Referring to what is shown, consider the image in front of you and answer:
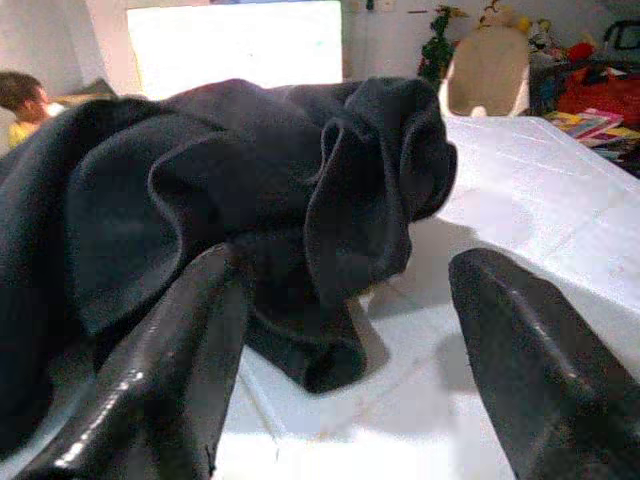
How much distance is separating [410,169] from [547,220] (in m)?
0.197

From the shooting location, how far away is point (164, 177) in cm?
17.8

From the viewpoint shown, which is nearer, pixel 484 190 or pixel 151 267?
pixel 151 267

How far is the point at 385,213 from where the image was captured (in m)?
0.197

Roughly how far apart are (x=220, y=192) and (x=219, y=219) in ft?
0.043

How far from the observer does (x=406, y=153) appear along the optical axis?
189 millimetres

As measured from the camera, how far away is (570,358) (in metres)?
0.061

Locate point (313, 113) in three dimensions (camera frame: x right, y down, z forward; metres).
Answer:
(-0.004, -0.071, 0.236)

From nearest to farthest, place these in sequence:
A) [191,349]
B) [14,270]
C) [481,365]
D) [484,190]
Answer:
[191,349], [481,365], [14,270], [484,190]

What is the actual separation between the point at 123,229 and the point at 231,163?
0.186 feet

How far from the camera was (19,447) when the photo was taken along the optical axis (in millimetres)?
165

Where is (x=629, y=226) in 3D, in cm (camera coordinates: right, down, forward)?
(23.9, -0.7, 31.2)

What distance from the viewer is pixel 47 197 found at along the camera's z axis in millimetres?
179

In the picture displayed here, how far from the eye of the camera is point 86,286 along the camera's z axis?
0.183 metres

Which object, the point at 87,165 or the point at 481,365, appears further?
the point at 87,165

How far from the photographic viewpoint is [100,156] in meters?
0.182

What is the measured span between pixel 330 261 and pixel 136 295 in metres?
0.089
